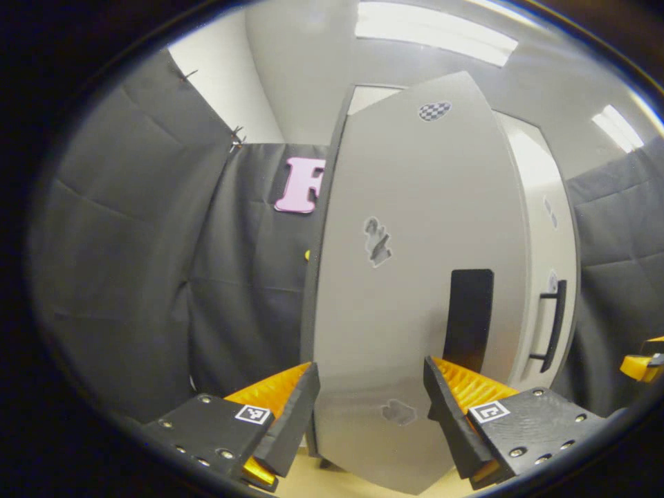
Tell me if point [187, 200] is nearer to the camera than 0.4 m.
Answer: No
Of point [281, 166] and point [216, 293], which lies nearer to the camera?
Answer: Point [216, 293]
Find the depth of point [247, 302].
Answer: 0.910 m
What's the depth of point [267, 360] in this frame?
Answer: 0.841 m
How far would I have to move to get from point [187, 200] to point [281, 166] in a straight line?
Answer: 0.558 m
I want to know how far point [288, 303] is from the camera.
Answer: 0.923 m
Depth estimate for point [230, 393], please.
Answer: 0.772 m
